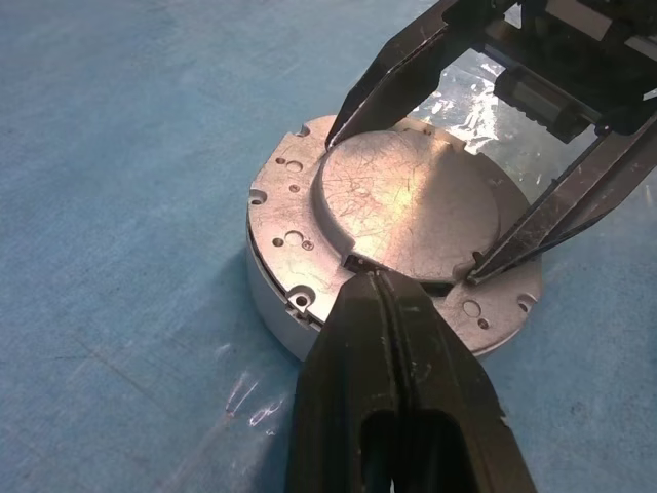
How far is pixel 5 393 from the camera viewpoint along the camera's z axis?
112 mm

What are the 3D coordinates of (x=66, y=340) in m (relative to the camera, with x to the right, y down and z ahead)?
(-0.081, 0.028, 0.123)

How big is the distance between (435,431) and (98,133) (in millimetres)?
189

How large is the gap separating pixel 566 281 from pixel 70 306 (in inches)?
7.44

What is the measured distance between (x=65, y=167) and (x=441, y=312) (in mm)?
159

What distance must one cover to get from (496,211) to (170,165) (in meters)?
0.133

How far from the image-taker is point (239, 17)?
27.2cm

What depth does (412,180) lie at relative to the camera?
12.9 cm

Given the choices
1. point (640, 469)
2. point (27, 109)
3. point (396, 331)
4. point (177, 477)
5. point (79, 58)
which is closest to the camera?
point (396, 331)

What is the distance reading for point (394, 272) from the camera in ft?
0.309

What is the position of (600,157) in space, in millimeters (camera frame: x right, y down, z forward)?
(75, -26, 112)

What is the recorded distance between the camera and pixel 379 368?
0.209 feet

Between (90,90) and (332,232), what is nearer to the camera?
(332,232)

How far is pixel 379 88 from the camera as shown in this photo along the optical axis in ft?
0.430

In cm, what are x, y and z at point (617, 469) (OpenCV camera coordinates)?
(8.9, 6.9, 12.5)

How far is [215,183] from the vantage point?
0.173 metres

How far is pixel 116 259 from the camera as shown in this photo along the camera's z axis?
142 mm

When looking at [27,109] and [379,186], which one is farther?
[27,109]

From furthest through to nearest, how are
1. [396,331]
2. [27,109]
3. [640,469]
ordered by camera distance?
1. [27,109]
2. [640,469]
3. [396,331]

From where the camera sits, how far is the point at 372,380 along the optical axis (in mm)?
61

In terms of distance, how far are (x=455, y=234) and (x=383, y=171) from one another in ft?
0.100

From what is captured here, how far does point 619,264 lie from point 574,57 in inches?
4.08
